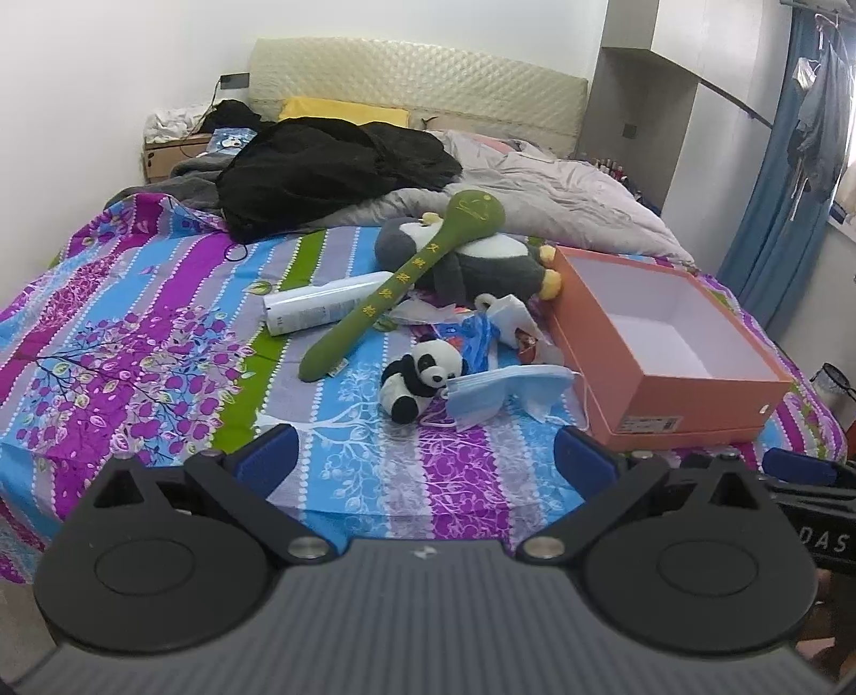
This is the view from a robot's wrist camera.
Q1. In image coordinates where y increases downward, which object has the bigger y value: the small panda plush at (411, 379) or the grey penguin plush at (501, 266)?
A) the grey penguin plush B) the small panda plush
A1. B) the small panda plush

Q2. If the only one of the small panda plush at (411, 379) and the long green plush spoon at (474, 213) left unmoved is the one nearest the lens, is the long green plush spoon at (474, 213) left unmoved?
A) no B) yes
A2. A) no

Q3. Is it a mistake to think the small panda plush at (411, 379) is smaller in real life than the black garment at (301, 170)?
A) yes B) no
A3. B) no

